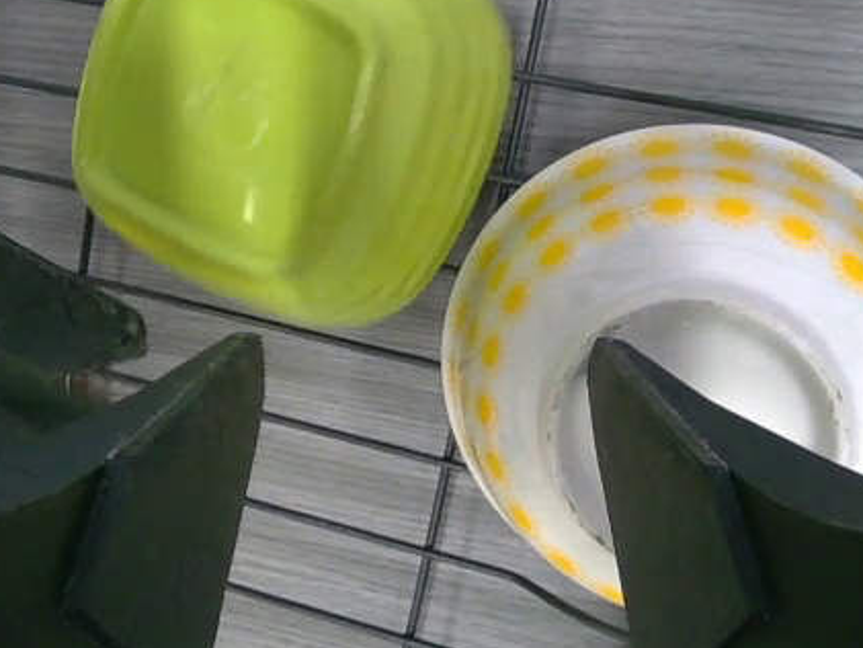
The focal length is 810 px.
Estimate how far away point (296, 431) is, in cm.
24.5
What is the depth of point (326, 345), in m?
0.24
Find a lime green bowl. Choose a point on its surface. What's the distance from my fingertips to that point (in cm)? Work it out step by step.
Where the fingertips would meet: pixel (420, 360), depth ≈ 14.9 cm
Lime green bowl: pixel (292, 103), depth ≈ 16.3 cm
Ahead = object depth − fingertip depth = 16.3 − 14.9 = 1.4 cm
Right of the fingertips ≈ -2.6 cm
Down from the fingertips ≈ -5.0 cm
Total distance = √(ahead² + right² + down²) = √(1.4² + (-2.6)² + (-5.0)²) = 5.8 cm
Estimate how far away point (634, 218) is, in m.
0.17
